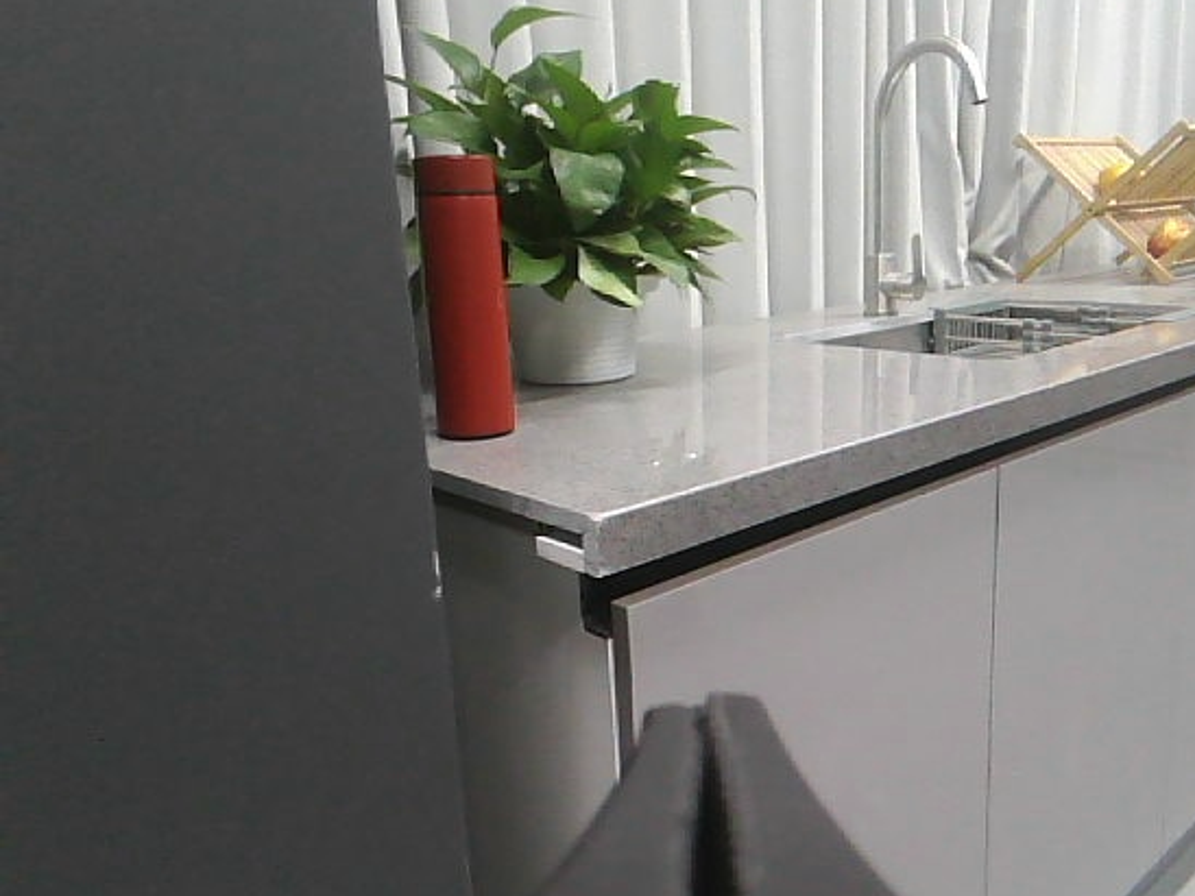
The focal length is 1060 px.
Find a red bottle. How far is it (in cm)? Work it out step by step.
Location: (463, 293)
Endpoints: (427, 299), (507, 291)
Apparent size = √((507 − 427)² + (299 − 291)²) = 80 px
Real size ≈ 6.8 cm
Distance from the camera = focal length × real size ÷ apparent size = 1060 × 6.8 ÷ 80 = 90.1 cm
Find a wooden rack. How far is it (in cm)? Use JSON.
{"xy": [1145, 184], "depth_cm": 217.7}
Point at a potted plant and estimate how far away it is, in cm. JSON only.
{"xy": [578, 219], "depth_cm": 106.4}
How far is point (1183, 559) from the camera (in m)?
1.484
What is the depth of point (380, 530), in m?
0.551
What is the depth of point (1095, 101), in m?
2.388
